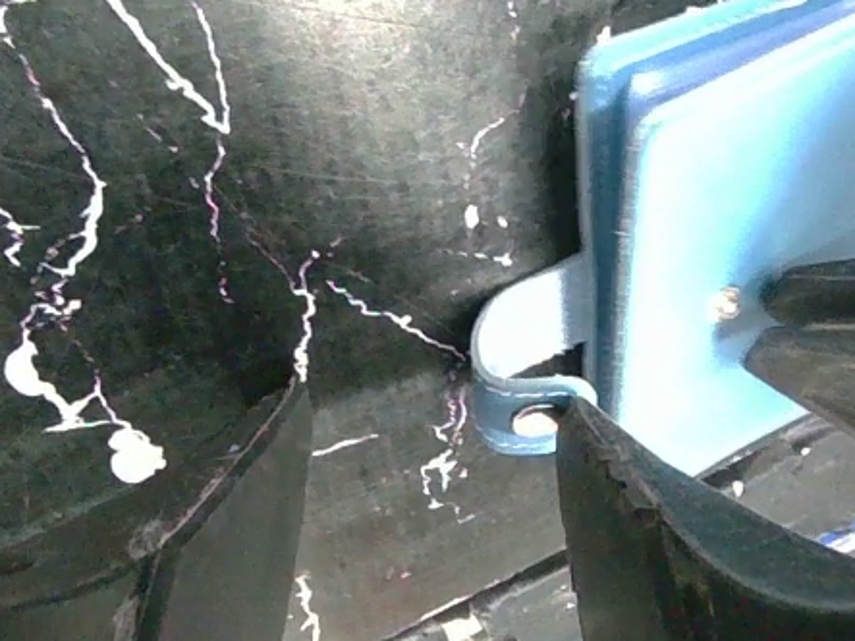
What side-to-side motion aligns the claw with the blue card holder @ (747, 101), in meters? 0.051 meters right.
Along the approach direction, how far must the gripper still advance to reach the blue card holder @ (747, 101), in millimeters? 26 millimeters.
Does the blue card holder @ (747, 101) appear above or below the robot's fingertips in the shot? Above.
